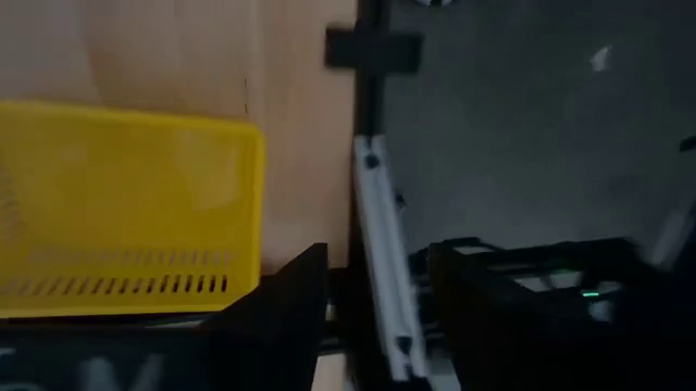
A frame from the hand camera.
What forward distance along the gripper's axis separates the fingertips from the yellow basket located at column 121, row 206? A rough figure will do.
About 11 cm, forward only.
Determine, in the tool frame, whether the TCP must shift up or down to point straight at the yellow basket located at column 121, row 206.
Go down.
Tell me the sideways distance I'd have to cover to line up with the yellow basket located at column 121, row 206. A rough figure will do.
About 16 cm left, I think.
